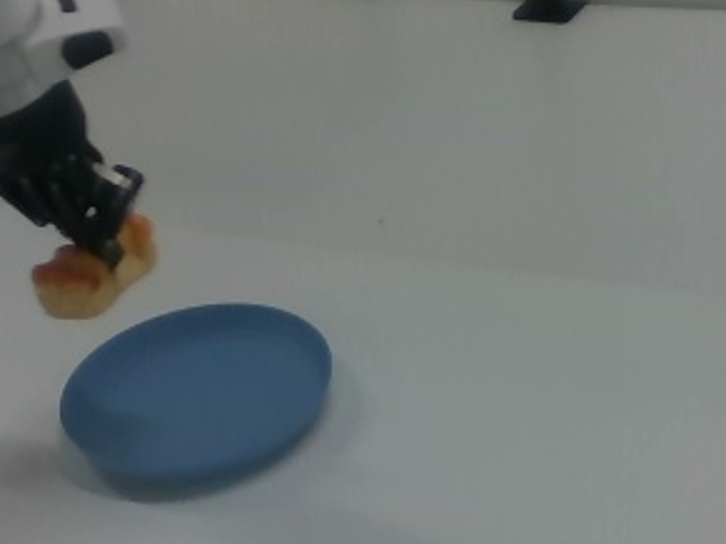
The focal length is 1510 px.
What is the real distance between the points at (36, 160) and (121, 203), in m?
0.07
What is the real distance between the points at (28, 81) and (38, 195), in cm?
12.4
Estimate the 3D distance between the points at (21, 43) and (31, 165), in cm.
9.4
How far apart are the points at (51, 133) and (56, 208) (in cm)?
9.3
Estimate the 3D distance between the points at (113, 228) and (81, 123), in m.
0.08
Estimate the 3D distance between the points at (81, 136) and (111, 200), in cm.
4.9
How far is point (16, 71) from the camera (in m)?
0.95
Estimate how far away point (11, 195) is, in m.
1.09
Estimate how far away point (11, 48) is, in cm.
93.8
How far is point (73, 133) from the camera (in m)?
1.01
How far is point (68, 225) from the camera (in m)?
1.09
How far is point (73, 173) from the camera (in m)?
1.03
